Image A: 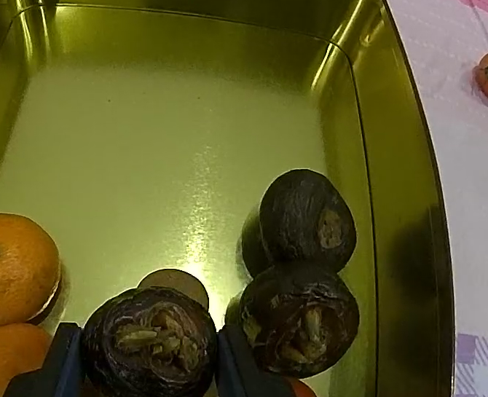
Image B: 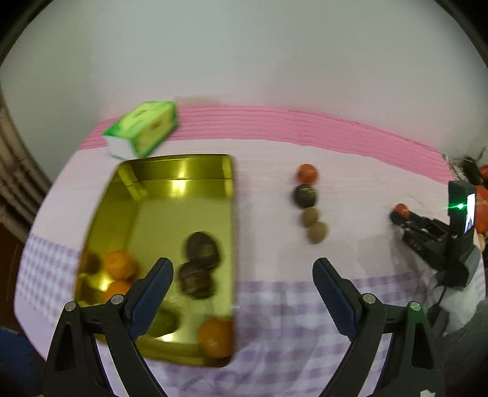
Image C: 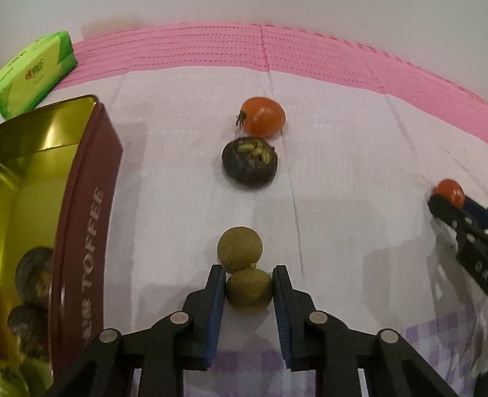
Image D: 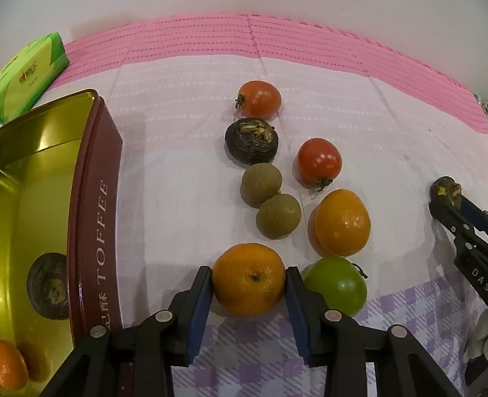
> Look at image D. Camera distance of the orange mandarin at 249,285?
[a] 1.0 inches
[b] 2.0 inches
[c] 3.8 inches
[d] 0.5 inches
[c] 3.8 inches
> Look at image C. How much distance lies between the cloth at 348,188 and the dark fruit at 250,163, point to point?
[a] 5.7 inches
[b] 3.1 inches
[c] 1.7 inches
[b] 3.1 inches
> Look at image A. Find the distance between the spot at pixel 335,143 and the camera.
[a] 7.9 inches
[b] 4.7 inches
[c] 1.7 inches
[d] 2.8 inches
[a] 7.9 inches
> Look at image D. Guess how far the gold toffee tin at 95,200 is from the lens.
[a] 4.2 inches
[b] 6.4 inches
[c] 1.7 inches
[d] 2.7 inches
[a] 4.2 inches
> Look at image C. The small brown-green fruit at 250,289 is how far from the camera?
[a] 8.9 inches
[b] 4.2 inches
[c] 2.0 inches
[b] 4.2 inches
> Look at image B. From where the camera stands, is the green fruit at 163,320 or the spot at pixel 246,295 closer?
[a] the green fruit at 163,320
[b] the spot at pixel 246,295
[a] the green fruit at 163,320
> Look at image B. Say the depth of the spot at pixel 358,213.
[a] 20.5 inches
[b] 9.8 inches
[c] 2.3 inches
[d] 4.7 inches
[b] 9.8 inches
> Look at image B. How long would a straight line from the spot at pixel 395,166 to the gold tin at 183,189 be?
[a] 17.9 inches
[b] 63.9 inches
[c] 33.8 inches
[a] 17.9 inches
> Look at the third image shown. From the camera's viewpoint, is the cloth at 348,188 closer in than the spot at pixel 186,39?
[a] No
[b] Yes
[b] Yes
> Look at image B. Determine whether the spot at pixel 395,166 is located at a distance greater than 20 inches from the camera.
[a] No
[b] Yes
[a] No
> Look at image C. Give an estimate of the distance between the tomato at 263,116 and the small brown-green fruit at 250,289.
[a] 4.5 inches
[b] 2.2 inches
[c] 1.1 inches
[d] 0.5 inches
[a] 4.5 inches
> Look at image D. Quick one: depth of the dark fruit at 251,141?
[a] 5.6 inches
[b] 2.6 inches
[a] 5.6 inches
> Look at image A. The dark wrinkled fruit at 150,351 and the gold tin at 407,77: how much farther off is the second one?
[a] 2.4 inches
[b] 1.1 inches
[a] 2.4 inches
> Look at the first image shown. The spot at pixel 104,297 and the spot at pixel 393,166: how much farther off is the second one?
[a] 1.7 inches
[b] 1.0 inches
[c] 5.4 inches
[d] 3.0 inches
[b] 1.0 inches
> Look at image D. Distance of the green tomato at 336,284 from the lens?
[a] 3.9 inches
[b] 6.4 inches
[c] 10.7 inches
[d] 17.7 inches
[a] 3.9 inches
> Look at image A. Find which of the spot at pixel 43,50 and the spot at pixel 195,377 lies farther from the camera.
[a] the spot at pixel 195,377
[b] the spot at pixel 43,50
[b] the spot at pixel 43,50
